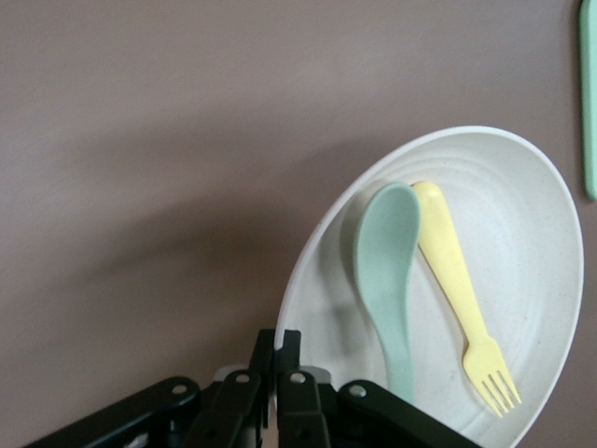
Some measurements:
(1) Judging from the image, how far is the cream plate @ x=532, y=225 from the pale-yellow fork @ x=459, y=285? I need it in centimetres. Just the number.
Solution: 5.7
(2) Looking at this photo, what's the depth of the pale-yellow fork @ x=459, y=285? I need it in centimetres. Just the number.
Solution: 18.9
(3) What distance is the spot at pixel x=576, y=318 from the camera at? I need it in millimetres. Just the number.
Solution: 209
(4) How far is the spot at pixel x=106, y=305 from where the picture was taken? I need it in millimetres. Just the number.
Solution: 249
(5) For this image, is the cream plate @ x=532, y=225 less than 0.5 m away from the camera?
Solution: yes
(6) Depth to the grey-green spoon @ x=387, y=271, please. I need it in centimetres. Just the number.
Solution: 16.9
